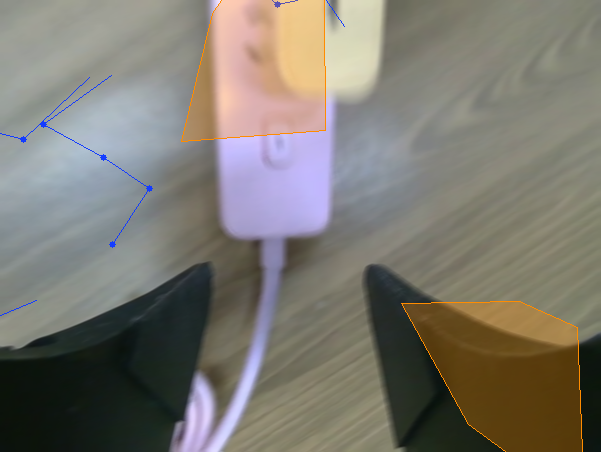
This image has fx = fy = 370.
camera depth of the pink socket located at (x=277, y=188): 14 cm
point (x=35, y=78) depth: 14 cm
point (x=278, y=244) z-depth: 17 cm
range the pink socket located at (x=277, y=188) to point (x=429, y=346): 8 cm
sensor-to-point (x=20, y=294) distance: 16 cm
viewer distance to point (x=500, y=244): 21 cm
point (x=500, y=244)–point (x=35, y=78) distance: 23 cm
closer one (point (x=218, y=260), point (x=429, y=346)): point (x=429, y=346)
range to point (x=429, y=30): 16 cm
